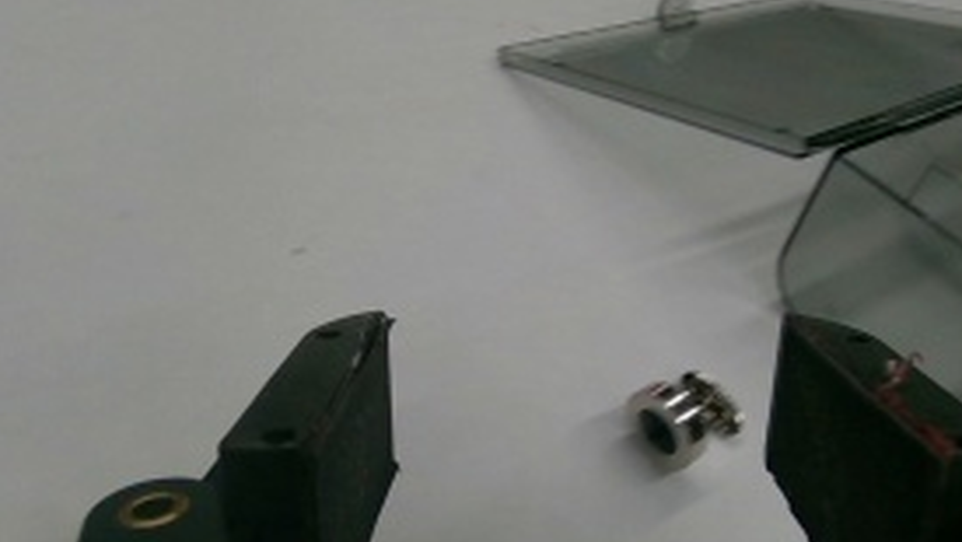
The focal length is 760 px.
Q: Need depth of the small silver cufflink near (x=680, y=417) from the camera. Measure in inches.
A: 6.0 in
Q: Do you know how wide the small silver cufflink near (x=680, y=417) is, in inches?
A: 0.8 in
